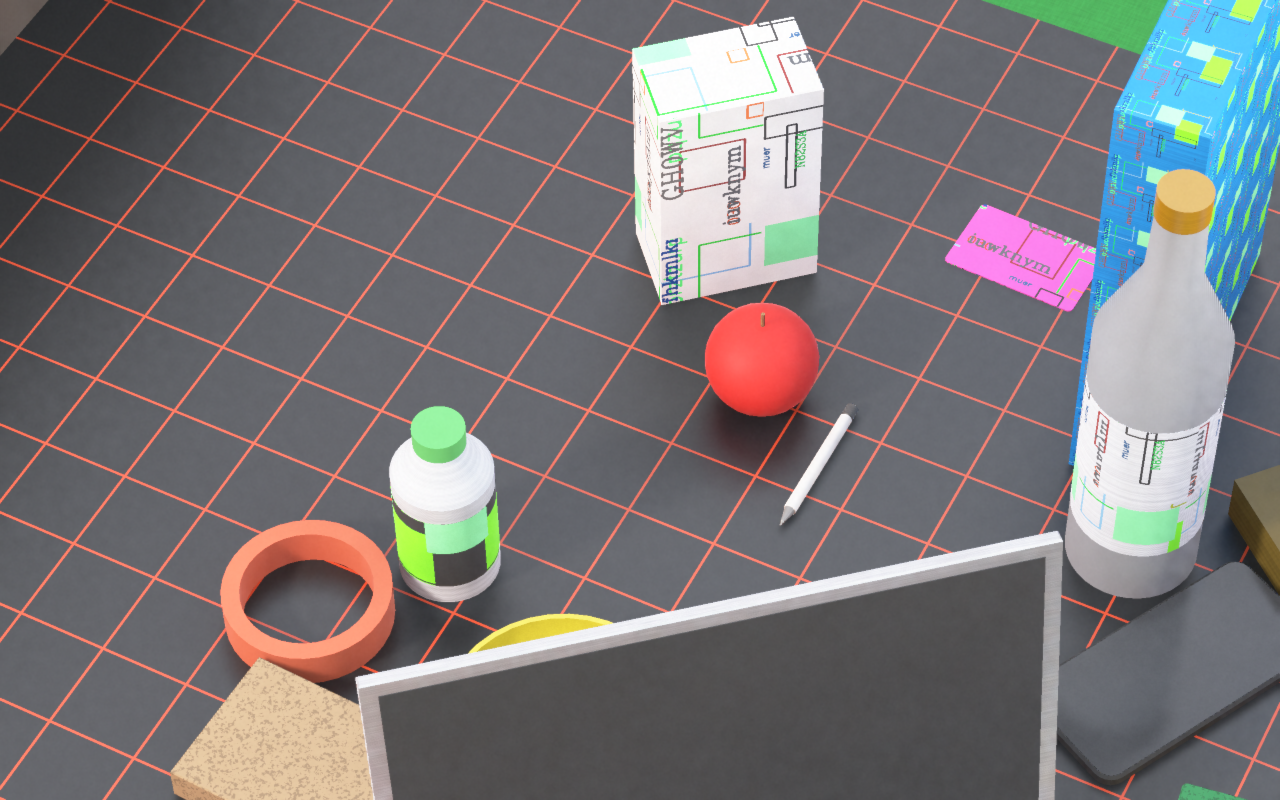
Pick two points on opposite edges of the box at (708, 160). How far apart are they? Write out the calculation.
Actual size ≈ 11.1 cm
Endpoints: (635, 162), (820, 159)
Size in the image = √((820 − 635)² + (162 − 159)²) = 185 px
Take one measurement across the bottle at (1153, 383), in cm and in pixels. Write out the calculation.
Actual size ≈ 7.4 cm
Endpoints: (1087, 372), (1225, 395)
Size in the image = √((1225 − 1087)² + (395 − 372)²) = 140 px
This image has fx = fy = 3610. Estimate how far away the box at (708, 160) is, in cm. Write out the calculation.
Depth = focal length × actual size / size in the image = 3610 × 11.1 / 185 = 216.6 cm
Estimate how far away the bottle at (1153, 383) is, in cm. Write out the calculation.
Depth = focal length × actual size / size in the image = 3610 × 7.4 / 140 = 190.8 cm
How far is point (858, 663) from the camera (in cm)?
181.5
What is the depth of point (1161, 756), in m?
1.98
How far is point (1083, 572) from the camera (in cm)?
205.5
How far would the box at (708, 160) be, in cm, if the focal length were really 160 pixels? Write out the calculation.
Depth = focal length × actual size / size in the image = 160 × 11.1 / 185 = 9.6 cm
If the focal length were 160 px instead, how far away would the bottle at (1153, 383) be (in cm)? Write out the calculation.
Depth = focal length × actual size / size in the image = 160 × 7.4 / 140 = 8.5 cm
